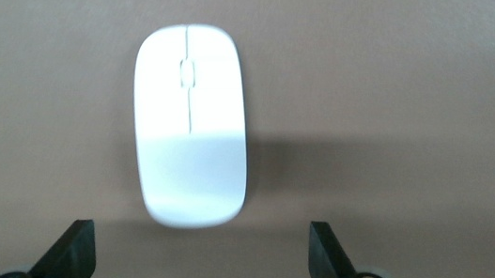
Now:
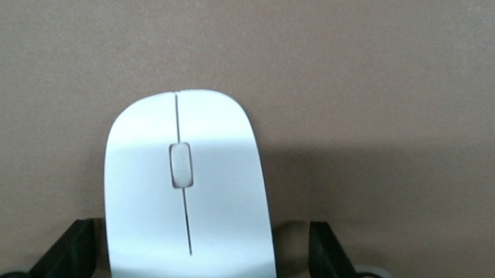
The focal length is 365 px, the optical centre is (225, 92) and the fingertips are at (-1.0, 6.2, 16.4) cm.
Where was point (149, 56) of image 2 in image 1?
[167, 1]
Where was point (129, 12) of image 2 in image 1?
out of view
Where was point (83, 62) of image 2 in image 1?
[119, 1]
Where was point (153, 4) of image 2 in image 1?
out of view
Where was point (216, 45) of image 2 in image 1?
out of view
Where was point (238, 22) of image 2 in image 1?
out of view
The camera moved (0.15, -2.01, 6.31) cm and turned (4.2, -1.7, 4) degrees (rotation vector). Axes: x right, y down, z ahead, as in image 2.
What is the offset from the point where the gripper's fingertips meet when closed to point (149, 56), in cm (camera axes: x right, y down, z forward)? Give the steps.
Same point in image 1: (167, 1)
Lens distortion: small
Corrected for the turn = (167, 1) rotated by (-4.2, 1.7, -4) degrees = (174, 33)
Parallax in x = 174 - 149 = 25 px
Pixels from centre = 174 - 225 = -51 px
Depth = (focal length * move right - pixels from centre * move ahead) / parallax = (365 * 0.15 - (-51) * 6.31) / 25 = (54.75 - (-321.81)) / 25 = 376.56 / 25 = 15.1 cm
Right of the camera = (x - centre x) * depth / focal length = (149 - 225) * 15.1 / 365 = -3.1 cm
Down from the camera = (y - centre y) * depth / focal length = (56 - 92) * 15.1 / 365 = -1.5 cm
Offset = (right, down, depth) - fingertips = (-3.1, -1.5, 15.1) - (-1.0, 6.2, 16.4) = (-2.1, -7.7, -1.3) cm
Between the fingers? no
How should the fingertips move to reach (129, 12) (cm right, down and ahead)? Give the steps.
Same point in image 1: out of view, so can't triangulate
Depth: about 15.2 cm
Right of the camera = (x - centre x) * depth / focal length = (129 - 225) * 15.2 / 365 = -4.0 cm
Down from the camera = (y - centre y) * depth / focal length = (12 - 92) * 15.2 / 365 = -3.3 cm
Offset = (right, down, depth) - fingertips = (-4.0, -3.3, 15.2) - (-1.0, 6.2, 16.4) = (-3.0, -9.5, -1.2) cm
Between the fingers? no
